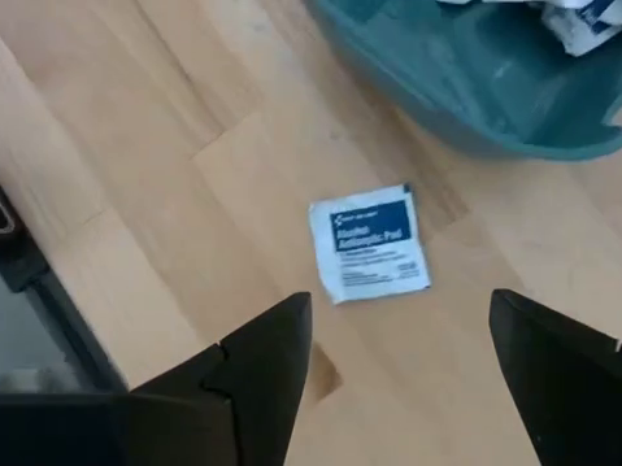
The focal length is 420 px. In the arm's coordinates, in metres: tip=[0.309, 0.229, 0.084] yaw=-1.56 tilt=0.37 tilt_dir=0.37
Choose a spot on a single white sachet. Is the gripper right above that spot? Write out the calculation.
Single white sachet: pixel (368, 243)
Where the gripper would land: (407, 274)
Offset right in the picture ≈ -0.017 m
Offset up in the picture ≈ 0.013 m
Picture right, in the arm's axes = (cos(yaw), sin(yaw)) = (cos(-1.56), sin(-1.56)) = (0.011, -1.000)
Picture up, in the arm's axes = (-sin(yaw), cos(yaw)) = (1.000, 0.011)
Move = offset right × picture right + offset up × picture up = -0.017 × (0.011, -1.000) + 0.013 × (1.000, 0.011) = (0.013, 0.017) m
Target = tip + move = (0.309, 0.229) + (0.013, 0.017) = (0.322, 0.246) m
Distance to move = √(0.013² + 0.017²) = 0.021 m
Lined up (within 0.02 m)? 0.021 ≥ 0.02, so no
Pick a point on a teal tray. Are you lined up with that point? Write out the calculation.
Teal tray: pixel (512, 88)
Where the gripper would land: (407, 274)
Offset right in the picture ≈ 0.046 m
Offset up in the picture ≈ 0.082 m
Picture right, in the arm's axes = (cos(yaw), sin(yaw)) = (cos(-1.56), sin(-1.56)) = (0.011, -1.000)
Picture up, in the arm's axes = (-sin(yaw), cos(yaw)) = (1.000, 0.011)
Move = offset right × picture right + offset up × picture up = 0.046 × (0.011, -1.000) + 0.082 × (1.000, 0.011) = (0.083, -0.045) m
Target = tip + move = (0.309, 0.229) + (0.083, -0.045) = (0.392, 0.184) m
Distance to move = √(0.083² + (-0.045)²) = 0.094 m
Lined up (within 0.02 m)? 0.094 ≥ 0.02, so no
